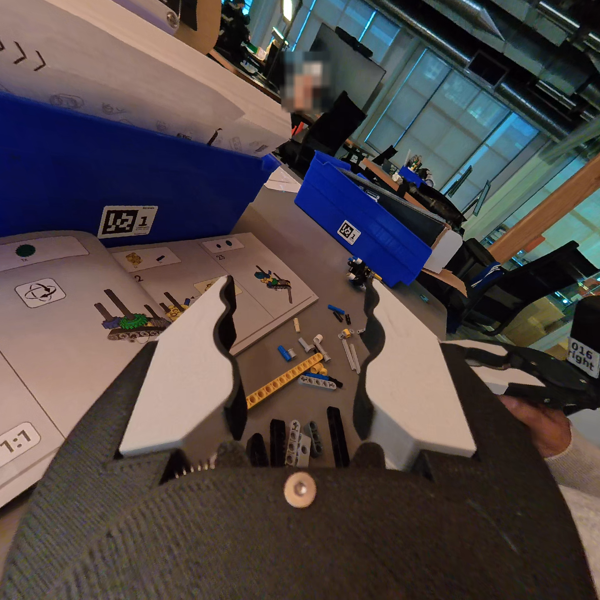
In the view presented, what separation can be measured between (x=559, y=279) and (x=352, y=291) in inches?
68.26

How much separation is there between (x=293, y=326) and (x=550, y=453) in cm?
29.6

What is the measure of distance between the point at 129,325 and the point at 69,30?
130 mm

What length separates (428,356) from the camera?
84 mm

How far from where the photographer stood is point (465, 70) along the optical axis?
4.89 metres

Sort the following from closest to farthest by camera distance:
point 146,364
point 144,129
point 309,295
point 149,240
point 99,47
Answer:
point 146,364 < point 99,47 < point 144,129 < point 149,240 < point 309,295

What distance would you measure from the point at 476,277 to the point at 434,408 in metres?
2.81

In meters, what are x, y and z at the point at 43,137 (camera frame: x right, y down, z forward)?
(-0.121, -0.076, 0.132)

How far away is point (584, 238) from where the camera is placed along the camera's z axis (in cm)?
456.1

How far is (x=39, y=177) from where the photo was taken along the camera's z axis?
0.14m

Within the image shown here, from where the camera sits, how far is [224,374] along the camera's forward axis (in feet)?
0.26

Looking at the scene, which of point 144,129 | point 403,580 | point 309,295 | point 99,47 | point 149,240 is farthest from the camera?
point 309,295

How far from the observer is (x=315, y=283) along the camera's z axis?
1.219 feet

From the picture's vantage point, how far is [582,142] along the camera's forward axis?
3651 millimetres

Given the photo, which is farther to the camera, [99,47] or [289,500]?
[99,47]

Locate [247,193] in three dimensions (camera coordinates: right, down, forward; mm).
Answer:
(-55, -112, 289)

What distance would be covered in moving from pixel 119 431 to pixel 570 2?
16.789 feet

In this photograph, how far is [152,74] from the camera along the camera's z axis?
141 mm

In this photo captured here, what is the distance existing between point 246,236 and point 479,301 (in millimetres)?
1679

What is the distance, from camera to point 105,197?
18.0 cm

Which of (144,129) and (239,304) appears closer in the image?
(144,129)

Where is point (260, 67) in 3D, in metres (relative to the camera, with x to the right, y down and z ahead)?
(-0.590, -3.494, 4.157)
